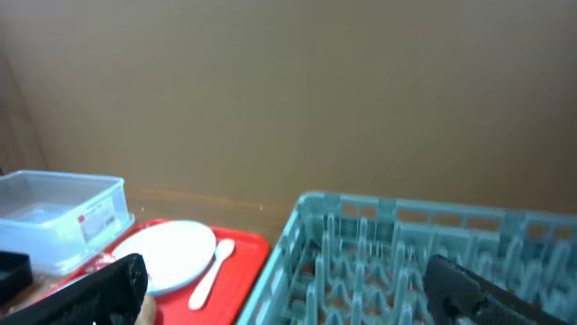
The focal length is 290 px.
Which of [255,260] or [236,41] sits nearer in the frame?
[255,260]

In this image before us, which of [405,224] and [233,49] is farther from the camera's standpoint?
[233,49]

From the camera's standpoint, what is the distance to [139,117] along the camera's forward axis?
727 millimetres

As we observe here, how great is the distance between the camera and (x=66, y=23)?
27.10 inches

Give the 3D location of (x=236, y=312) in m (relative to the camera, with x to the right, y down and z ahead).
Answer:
(-0.069, 0.214, 0.413)

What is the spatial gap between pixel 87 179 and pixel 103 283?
2.257 ft

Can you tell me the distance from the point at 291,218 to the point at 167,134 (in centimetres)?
42.7

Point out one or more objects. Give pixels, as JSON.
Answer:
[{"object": "rack", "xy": [424, 262]}]

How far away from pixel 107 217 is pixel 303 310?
1.415ft

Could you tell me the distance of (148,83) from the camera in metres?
0.682

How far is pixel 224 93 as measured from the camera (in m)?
0.636

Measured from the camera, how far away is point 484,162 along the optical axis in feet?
1.755

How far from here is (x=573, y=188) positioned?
1.663 feet

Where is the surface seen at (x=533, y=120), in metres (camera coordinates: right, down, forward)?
(0.417, -0.069, 0.487)

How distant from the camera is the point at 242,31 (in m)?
0.575

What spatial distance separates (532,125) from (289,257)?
463mm

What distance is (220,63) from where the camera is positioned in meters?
0.614

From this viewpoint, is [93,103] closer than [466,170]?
No
